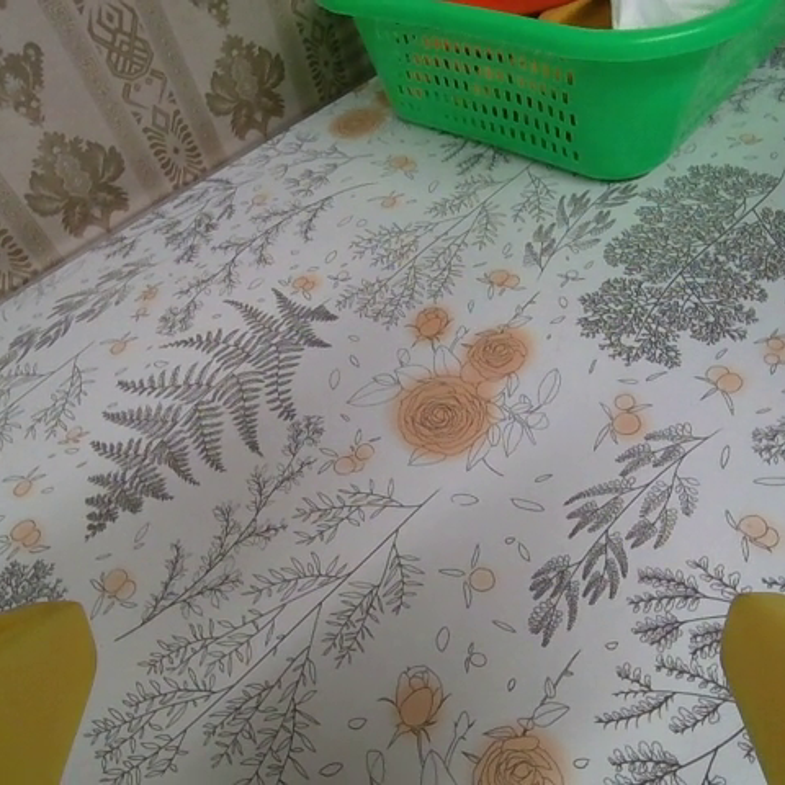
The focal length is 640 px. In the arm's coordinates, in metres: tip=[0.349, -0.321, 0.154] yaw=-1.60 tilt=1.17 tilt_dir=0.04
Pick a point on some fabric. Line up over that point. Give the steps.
Fabric: at (31, 123)
Going straight down, the gripper lands: below the image
Offset right in the image ≈ -0.238 m
Offset up in the image ≈ 0.346 m
Image right, in the arm's axes = (cos(yaw), sin(yaw)) = (cos(-1.60), sin(-1.60)) = (-0.029, -1.000)
Image up, in the arm's axes = (-sin(yaw), cos(yaw)) = (1.000, -0.029)
Move = offset right × image right + offset up × image up = -0.238 × (-0.029, -1.000) + 0.346 × (1.000, -0.029) = (0.353, 0.228) m
Goal = tip + move = (0.349, -0.321) + (0.353, 0.228) = (0.702, -0.093) m
Length of the move = √(0.353² + 0.228²) = 0.420 m
Already lined up (within 0.02 m)? 0.420 ≥ 0.02, so no
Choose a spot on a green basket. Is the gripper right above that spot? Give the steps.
Green basket: at (597, 105)
Going straight down, the gripper lands: below the image
Offset right in the image ≈ 0.087 m
Offset up in the image ≈ 0.273 m
Image right, in the arm's axes = (cos(yaw), sin(yaw)) = (cos(-1.60), sin(-1.60)) = (-0.029, -1.000)
Image up, in the arm's axes = (-sin(yaw), cos(yaw)) = (1.000, -0.029)
Move = offset right × image right + offset up × image up = 0.087 × (-0.029, -1.000) + 0.273 × (1.000, -0.029) = (0.270, -0.095) m
Goal = tip + move = (0.349, -0.321) + (0.270, -0.095) = (0.619, -0.416) m
Length of the move = √(0.270² + (-0.095)²) = 0.286 m
Lined up (within 0.02 m)? 0.286 ≥ 0.02, so no
